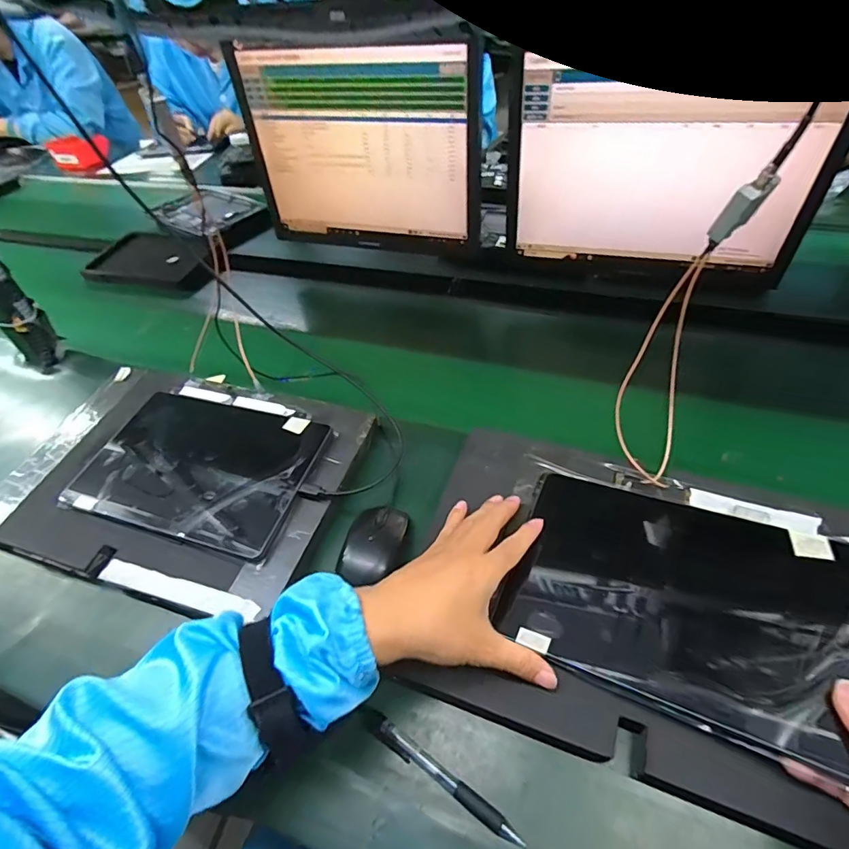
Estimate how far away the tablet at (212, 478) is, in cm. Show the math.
Endpoints: (61, 501), (330, 428)
Real size ≈ 31.0 cm
Size in the image = sqrt((330 - 61)^2 + (501 - 428)^2) = 279 px
Focal length ≈ 480 px
Depth = focal length * real size / size in the image = 480 * 31.0 / 279 = 53.3 cm
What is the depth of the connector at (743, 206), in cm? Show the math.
Endpoints: (773, 169), (709, 245)
Real size ≈ 6.8 cm
Size in the image = sqrt((773 - 709)^2 + (245 - 169)^2) = 99 px
Depth = focal length * real size / size in the image = 480 * 6.8 / 99 = 33.0 cm
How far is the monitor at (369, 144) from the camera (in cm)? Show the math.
Endpoints: (226, 59), (480, 59)
Real size ≈ 38.3 cm
Size in the image = 480 - 226 = 254 px
Depth = focal length * real size / size in the image = 480 * 38.3 / 254 = 72.4 cm
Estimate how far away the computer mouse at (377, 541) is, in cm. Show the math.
Endpoints: (388, 505), (359, 586)
Real size ≈ 8.4 cm
Size in the image = sqrt((388 - 359)^2 + (586 - 505)^2) = 86 px
Depth = focal length * real size / size in the image = 480 * 8.4 / 86 = 46.9 cm
